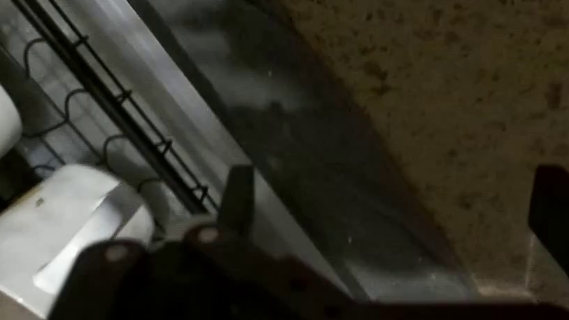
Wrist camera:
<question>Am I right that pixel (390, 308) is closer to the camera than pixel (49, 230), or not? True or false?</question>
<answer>True</answer>
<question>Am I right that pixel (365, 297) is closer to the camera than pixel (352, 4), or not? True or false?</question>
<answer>False</answer>
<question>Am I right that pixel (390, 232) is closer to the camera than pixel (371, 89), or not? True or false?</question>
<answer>False</answer>
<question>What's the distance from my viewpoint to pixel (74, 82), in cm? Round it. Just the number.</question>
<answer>32</answer>
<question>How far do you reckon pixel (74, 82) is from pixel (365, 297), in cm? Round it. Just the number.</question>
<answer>27</answer>
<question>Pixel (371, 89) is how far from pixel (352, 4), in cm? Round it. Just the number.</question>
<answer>5</answer>
